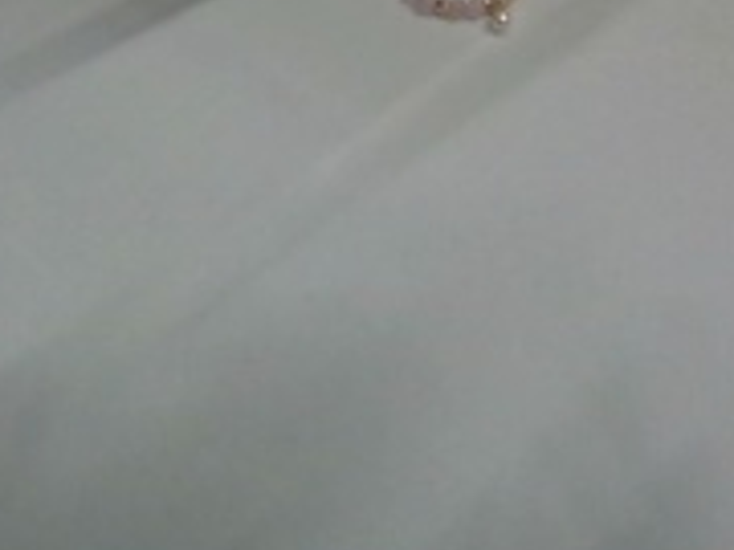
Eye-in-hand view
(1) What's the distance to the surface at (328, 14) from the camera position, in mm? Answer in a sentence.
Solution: Its depth is about 210 mm.
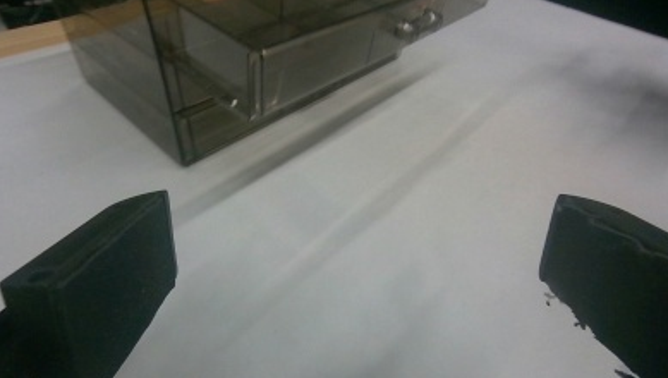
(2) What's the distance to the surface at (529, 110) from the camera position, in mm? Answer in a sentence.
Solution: Its depth is about 323 mm.
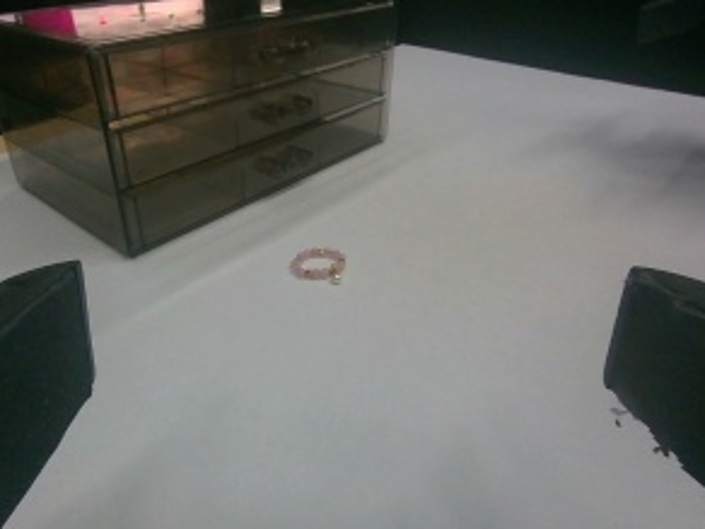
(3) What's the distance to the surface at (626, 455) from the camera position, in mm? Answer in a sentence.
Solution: Its depth is about 194 mm.
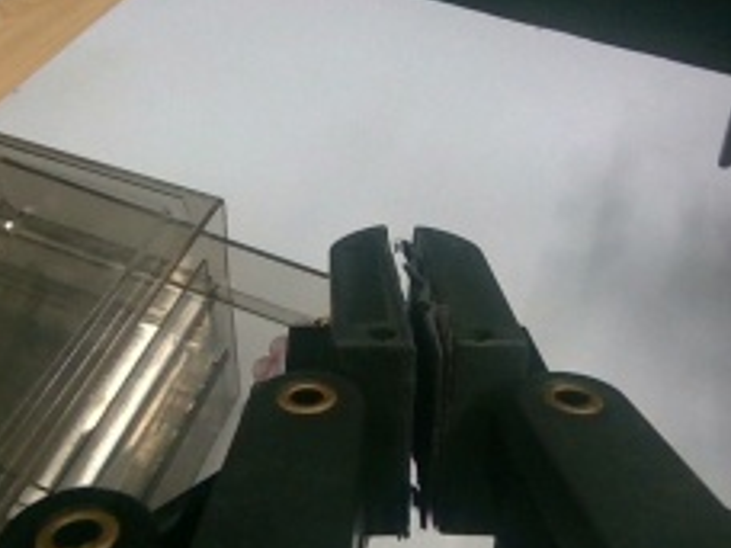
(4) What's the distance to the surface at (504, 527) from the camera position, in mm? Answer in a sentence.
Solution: Its depth is about 75 mm.
